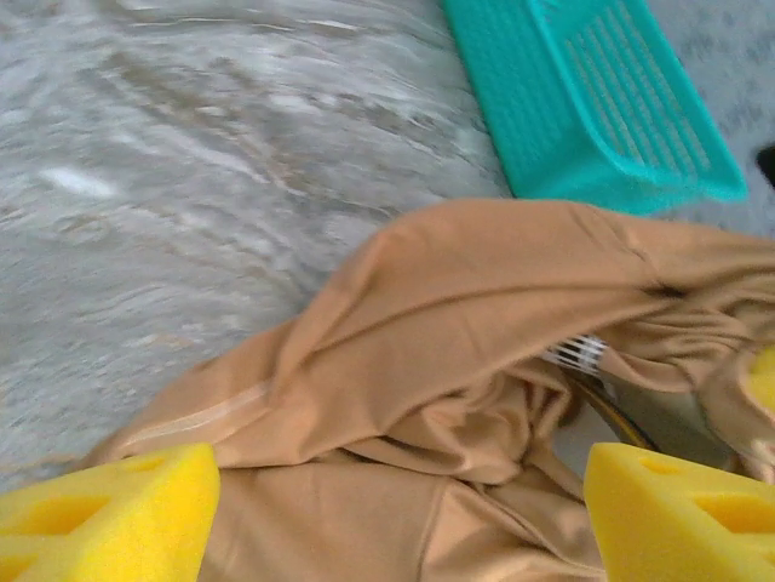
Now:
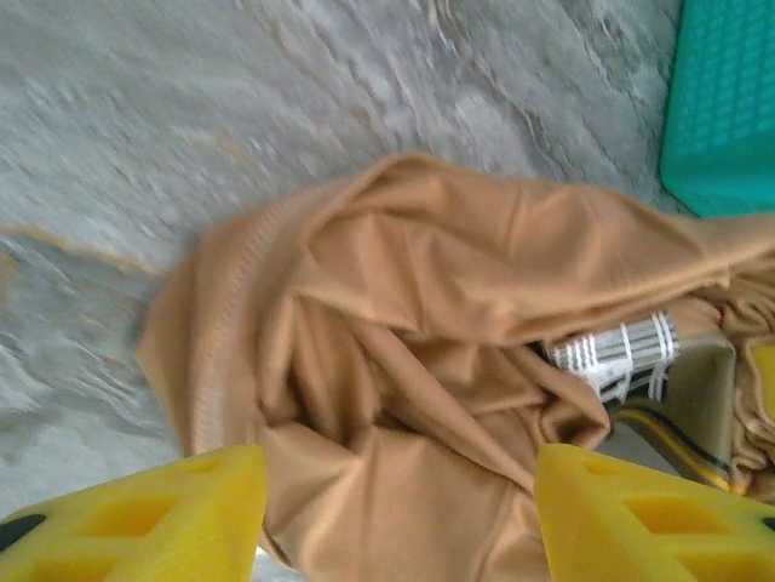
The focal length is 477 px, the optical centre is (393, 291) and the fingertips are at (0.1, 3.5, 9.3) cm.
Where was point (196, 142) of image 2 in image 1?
[144, 345]
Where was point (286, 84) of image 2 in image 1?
[191, 278]
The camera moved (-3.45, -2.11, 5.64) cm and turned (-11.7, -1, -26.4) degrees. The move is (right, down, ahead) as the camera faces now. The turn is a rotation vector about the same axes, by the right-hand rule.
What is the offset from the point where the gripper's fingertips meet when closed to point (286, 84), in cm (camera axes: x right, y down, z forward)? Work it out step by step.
In image 1: (191, 278)
Lens distortion: small
With the camera's turn undone = (191, 278) rotated by (11.7, 1, 26.4) degrees = (242, 91)
Shift in x = 242 - 286 = -44 px
Pixels from centre = 242 - 393 = -151 px
Depth = (focal length * move right - pixels from centre * move ahead) / shift = (477 * (-3.45) - (-151) * 5.64) / (-44) = (-1645.65 - (-851.64)) / (-44) = -794.01 / (-44) = 18.0 cm
Right of the camera = (x - centre x) * depth / focal length = (286 - 393) * 18.0 / 477 = -4.0 cm
Down from the camera = (y - centre y) * depth / focal length = (84 - 291) * 18.0 / 477 = -7.8 cm
Offset = (right, down, depth) - fingertips = (-4.0, -7.8, 18.0) - (0.1, 3.5, 9.3) = (-4.1, -11.3, 8.7) cm
Would closing now pinch that exact spot? no
